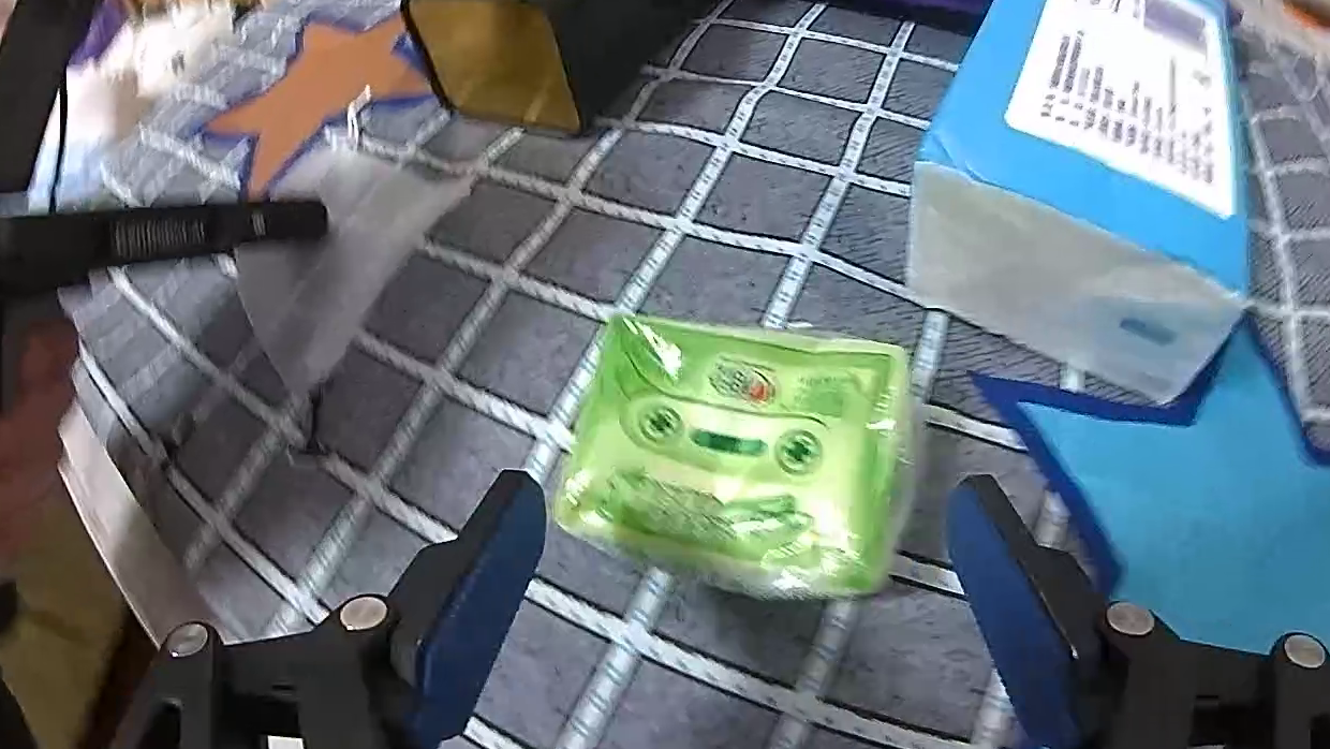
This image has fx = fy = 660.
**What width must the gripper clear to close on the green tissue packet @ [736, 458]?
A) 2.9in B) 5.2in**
A

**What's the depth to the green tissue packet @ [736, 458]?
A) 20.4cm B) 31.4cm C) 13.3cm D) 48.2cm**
C

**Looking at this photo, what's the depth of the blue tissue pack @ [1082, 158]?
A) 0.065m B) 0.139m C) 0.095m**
B

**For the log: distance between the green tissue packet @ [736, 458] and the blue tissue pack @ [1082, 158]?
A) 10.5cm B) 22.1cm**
A

